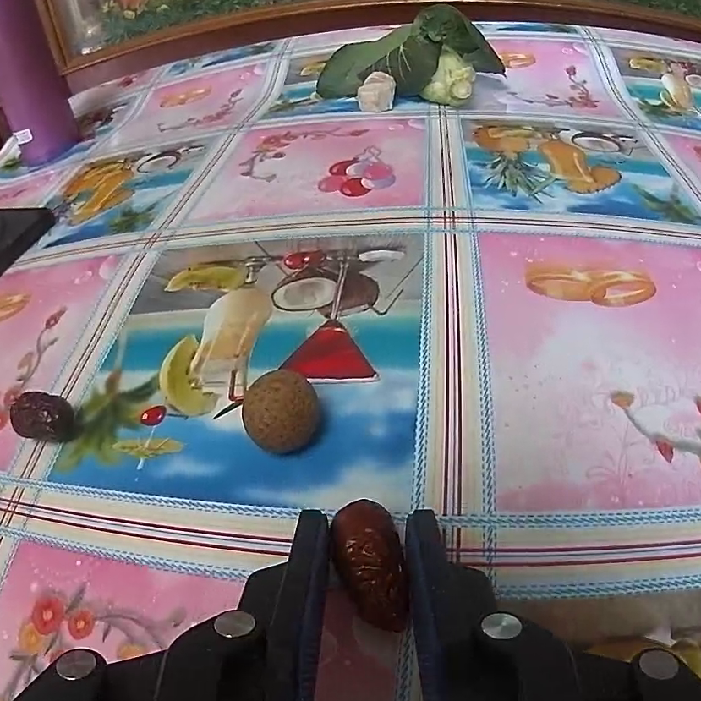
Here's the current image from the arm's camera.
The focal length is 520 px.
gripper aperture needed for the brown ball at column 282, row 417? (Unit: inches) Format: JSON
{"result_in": 0.8}
